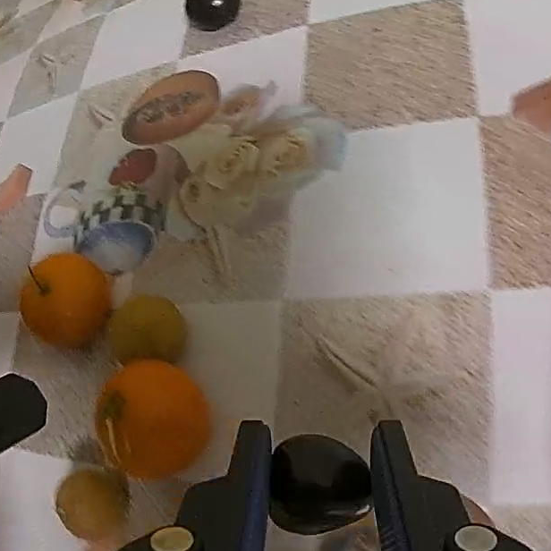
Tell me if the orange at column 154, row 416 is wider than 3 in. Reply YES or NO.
NO
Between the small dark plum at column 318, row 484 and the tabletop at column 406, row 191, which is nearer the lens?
small dark plum
